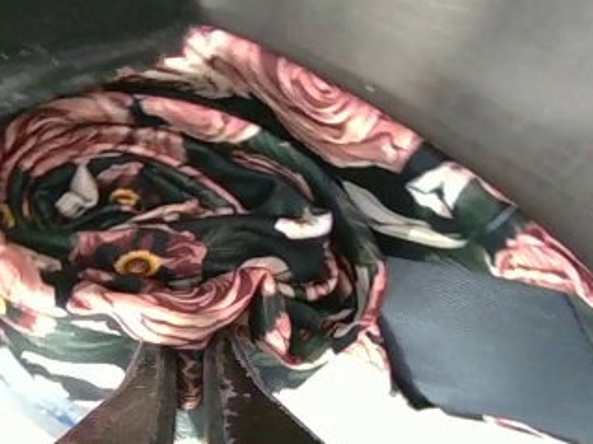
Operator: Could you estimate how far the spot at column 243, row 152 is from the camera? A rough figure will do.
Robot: Close to 13 cm.
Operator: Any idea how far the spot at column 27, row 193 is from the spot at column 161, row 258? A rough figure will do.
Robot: Roughly 3 cm.
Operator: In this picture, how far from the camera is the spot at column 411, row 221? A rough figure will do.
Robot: It's about 13 cm away.
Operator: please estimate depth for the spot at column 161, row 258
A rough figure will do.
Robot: 12 cm, roughly.
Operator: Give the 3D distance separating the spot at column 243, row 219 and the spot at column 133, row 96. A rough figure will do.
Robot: Roughly 3 cm in a straight line.
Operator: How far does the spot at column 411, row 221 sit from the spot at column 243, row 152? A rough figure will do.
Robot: 3 cm
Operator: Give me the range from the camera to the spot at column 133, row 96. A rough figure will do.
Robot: Approximately 13 cm.
